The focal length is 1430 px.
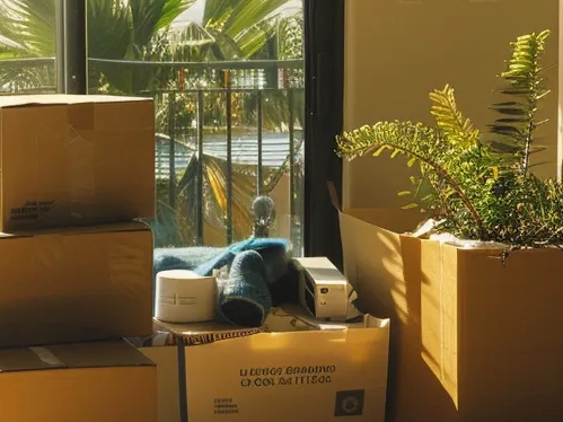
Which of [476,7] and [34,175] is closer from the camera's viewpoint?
[34,175]

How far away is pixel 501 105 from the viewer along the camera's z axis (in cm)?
358

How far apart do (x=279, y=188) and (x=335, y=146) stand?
212mm

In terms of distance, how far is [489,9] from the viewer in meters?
4.27

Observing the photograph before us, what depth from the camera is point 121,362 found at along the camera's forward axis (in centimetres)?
282

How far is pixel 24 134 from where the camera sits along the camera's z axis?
113 inches

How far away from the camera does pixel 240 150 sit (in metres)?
4.20

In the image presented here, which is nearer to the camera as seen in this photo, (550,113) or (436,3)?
(436,3)

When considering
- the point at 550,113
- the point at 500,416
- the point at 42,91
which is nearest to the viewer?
the point at 500,416

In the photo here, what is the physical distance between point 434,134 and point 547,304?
1.74ft

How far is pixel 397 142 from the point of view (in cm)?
344

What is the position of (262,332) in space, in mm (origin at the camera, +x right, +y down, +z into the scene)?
(-49, 294, 3503)

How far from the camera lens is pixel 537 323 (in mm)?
3355

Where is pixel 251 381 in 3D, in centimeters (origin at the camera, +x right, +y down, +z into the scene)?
(-8, 42, 350)

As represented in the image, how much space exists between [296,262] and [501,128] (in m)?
0.66

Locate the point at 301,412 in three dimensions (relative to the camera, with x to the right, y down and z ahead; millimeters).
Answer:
(47, 495, 3558)

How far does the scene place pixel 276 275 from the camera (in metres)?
3.78

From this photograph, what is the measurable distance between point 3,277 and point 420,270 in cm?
107

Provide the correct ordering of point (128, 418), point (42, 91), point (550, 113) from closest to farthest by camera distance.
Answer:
point (128, 418) < point (42, 91) < point (550, 113)

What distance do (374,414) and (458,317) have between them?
0.43 meters

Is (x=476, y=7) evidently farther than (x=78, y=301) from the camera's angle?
Yes

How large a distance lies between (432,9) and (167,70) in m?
0.79

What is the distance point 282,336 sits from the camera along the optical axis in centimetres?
352
